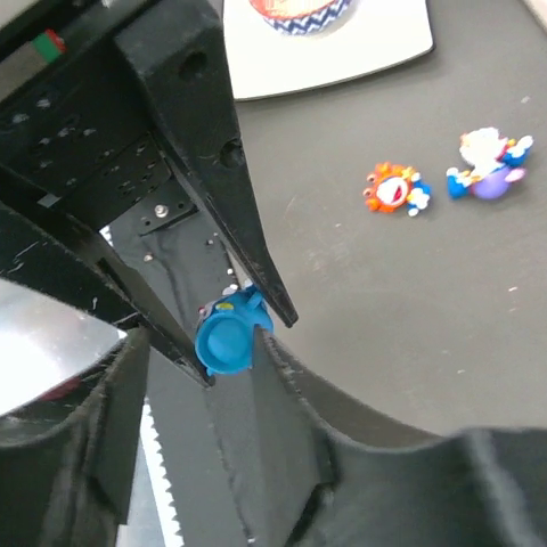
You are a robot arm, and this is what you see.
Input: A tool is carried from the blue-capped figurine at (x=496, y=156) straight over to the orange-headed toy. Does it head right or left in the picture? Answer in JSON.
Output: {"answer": "left"}
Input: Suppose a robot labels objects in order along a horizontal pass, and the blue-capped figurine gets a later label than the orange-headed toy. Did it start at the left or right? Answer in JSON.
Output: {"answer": "left"}
